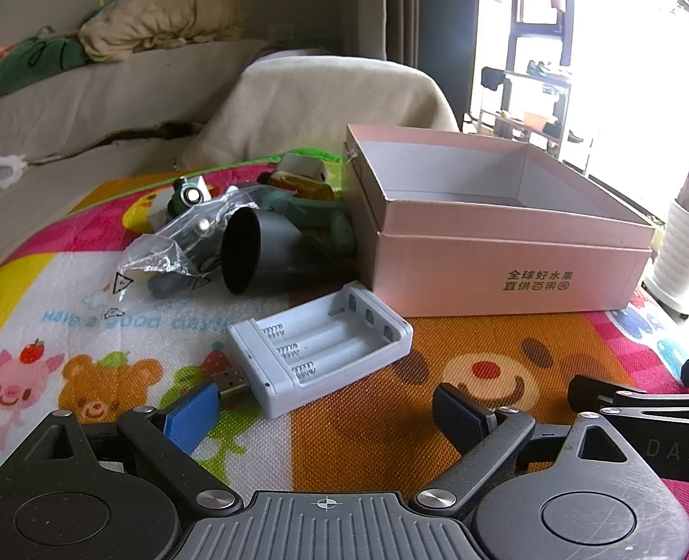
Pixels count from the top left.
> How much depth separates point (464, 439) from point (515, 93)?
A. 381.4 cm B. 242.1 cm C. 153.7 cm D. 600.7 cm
B
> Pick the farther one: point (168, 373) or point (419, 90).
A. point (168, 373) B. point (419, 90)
B
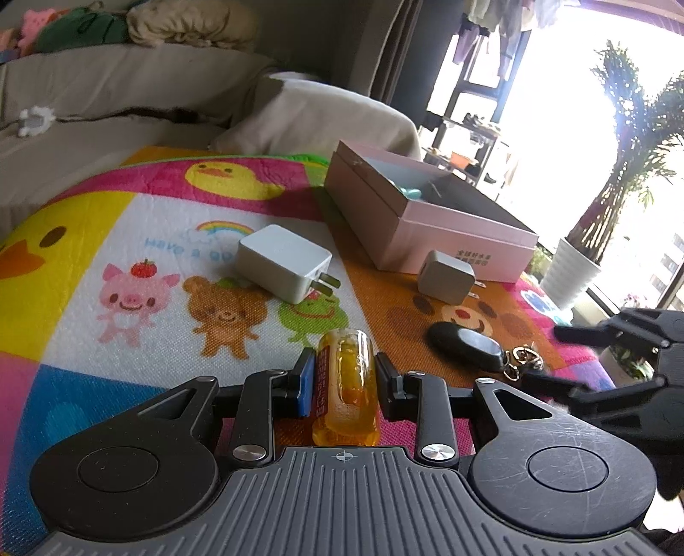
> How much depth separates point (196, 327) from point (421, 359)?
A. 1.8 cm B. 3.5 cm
B
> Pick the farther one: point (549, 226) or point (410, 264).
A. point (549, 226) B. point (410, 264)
A
